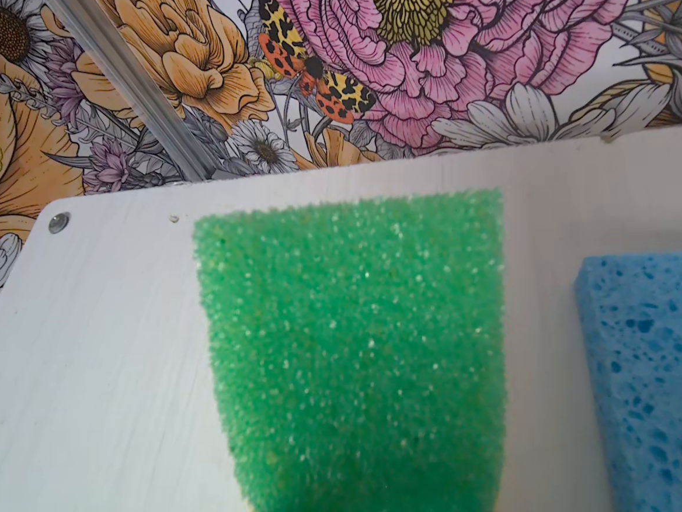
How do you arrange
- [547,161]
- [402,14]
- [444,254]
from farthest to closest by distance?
1. [402,14]
2. [547,161]
3. [444,254]

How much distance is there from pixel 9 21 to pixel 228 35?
280 millimetres

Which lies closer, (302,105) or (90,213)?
(90,213)

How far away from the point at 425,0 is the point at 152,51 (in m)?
0.45

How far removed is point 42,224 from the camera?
252 millimetres

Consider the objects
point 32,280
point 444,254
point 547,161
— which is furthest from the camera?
point 32,280

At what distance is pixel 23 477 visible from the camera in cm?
16.6

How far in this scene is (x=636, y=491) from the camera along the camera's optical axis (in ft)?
0.30

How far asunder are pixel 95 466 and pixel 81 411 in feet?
0.09

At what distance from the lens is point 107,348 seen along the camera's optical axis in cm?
18.9

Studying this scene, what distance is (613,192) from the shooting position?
155mm

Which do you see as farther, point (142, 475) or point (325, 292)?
point (142, 475)

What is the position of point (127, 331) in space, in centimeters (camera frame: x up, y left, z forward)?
(-3.4, 9.9, 19.1)

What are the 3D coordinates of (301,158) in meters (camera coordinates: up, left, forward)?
(0.139, 0.059, 0.662)

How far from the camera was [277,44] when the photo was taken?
1.660 feet

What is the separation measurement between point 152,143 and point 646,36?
0.73m

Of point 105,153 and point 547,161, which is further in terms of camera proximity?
point 105,153

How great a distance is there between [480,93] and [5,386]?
0.42m

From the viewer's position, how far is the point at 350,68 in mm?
472

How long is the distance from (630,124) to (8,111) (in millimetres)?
737

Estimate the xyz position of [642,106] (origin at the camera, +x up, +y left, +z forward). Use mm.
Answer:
(117, -258, 332)

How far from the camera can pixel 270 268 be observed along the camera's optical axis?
3.15 inches

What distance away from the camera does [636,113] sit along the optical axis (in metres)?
0.34
